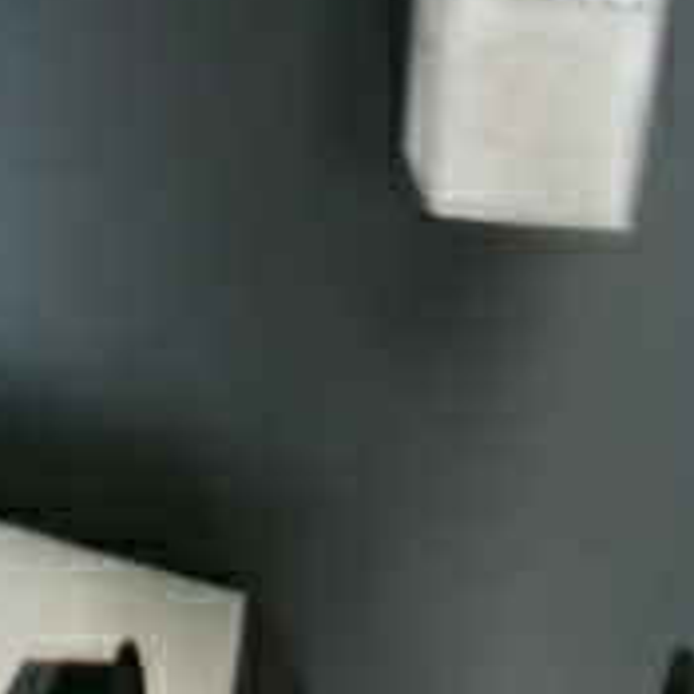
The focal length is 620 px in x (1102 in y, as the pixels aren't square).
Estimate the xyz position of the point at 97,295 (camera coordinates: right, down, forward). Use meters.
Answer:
(-0.048, -0.006, 0.122)

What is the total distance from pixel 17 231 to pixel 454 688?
0.11 metres

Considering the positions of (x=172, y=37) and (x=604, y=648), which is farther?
(x=604, y=648)

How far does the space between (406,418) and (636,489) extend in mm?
53

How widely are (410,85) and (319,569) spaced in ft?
0.20

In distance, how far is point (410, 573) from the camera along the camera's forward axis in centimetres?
13.8

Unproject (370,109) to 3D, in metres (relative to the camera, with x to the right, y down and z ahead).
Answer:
(0.005, -0.025, 0.119)

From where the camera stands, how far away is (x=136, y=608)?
127 mm

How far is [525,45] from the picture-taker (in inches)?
3.29

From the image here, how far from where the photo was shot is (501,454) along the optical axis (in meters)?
0.13

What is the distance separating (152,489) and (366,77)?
0.06 m

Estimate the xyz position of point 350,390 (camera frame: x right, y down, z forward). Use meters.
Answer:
(0.001, 0.005, 0.129)

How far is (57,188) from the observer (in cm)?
11.8

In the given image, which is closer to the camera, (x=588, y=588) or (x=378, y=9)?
(x=378, y=9)

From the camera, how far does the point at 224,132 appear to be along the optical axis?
0.12 meters

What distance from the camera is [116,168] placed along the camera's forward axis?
4.66 inches

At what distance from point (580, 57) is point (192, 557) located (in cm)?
9.4

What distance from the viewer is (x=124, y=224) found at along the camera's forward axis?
0.12 m

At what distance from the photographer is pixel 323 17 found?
0.12 m

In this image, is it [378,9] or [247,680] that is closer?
[378,9]
